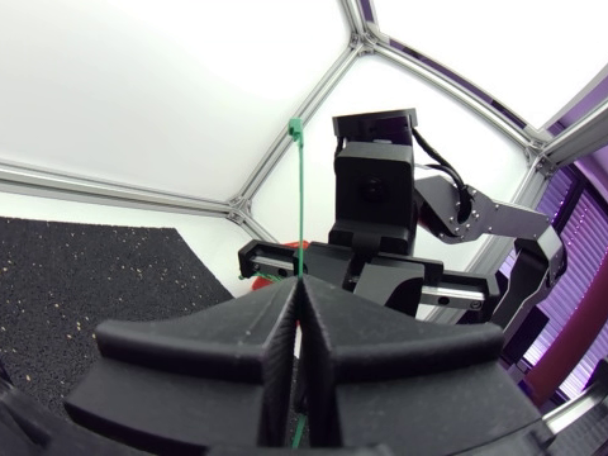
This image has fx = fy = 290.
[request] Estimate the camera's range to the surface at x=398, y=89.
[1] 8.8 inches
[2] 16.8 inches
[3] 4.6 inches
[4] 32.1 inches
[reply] 4
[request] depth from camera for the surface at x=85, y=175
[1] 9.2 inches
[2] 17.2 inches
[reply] 2
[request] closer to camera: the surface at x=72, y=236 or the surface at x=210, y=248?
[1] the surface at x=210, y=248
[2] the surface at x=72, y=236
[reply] 2
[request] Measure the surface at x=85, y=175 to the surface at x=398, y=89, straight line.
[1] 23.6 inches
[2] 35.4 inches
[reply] 2
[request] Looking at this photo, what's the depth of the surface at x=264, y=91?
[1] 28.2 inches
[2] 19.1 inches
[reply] 1
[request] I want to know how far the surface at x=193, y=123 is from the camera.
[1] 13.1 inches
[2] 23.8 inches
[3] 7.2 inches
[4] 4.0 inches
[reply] 2
